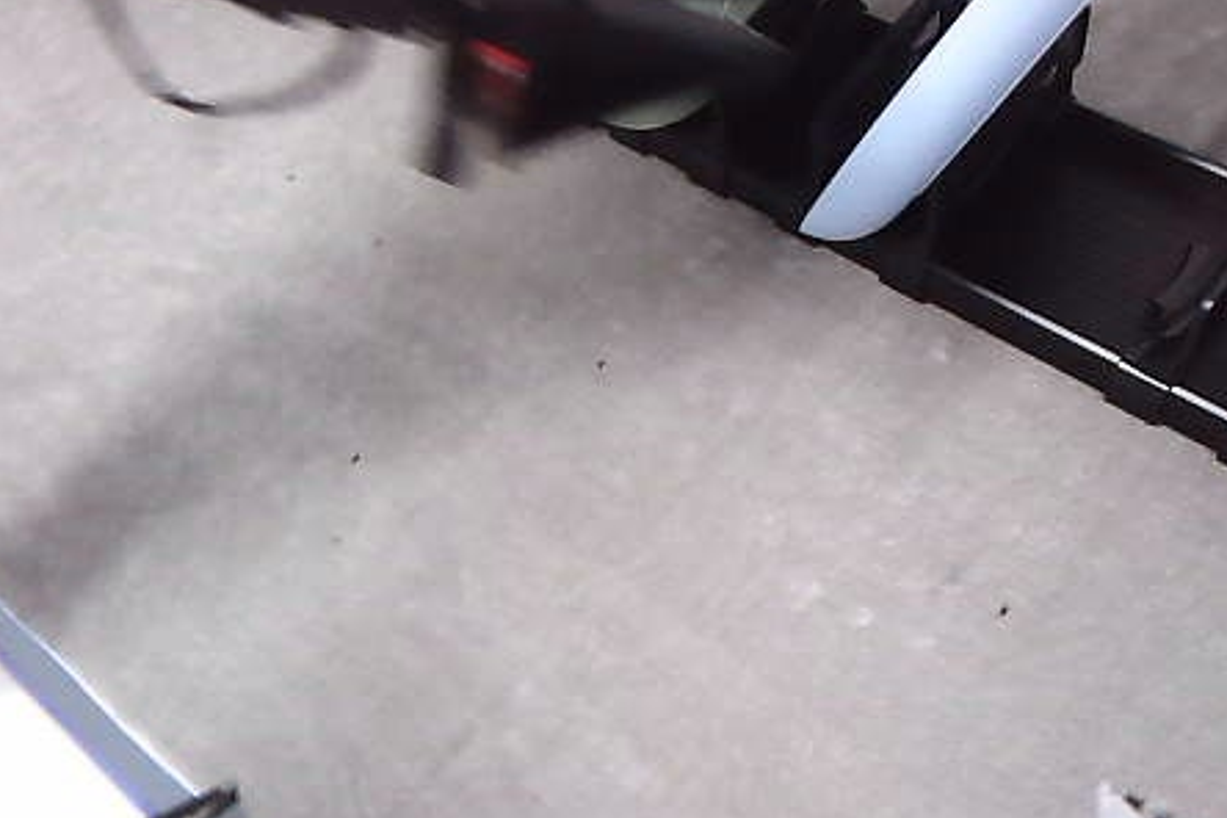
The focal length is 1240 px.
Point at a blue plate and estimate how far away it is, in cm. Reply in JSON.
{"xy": [974, 48], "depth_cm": 37.8}
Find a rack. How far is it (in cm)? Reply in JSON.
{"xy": [1148, 239], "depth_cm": 54.2}
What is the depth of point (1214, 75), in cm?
57.8
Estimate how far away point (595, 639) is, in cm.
52.0
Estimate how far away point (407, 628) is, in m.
0.54
